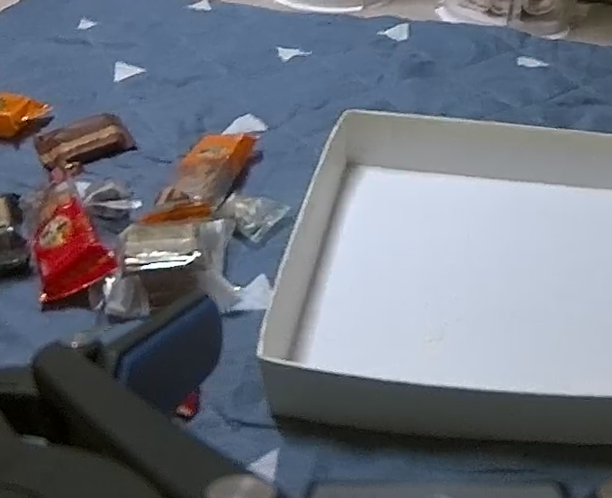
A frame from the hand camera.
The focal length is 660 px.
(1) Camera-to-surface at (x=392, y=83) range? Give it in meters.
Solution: 0.678 m.
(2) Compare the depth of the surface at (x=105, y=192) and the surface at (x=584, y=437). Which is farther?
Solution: The surface at (x=105, y=192).
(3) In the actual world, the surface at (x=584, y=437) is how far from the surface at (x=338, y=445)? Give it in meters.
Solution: 0.133 m.
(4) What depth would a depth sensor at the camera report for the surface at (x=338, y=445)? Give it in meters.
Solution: 0.350 m.
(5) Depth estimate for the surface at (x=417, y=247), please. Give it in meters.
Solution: 0.482 m.
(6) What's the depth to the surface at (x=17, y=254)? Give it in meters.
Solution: 0.438 m.
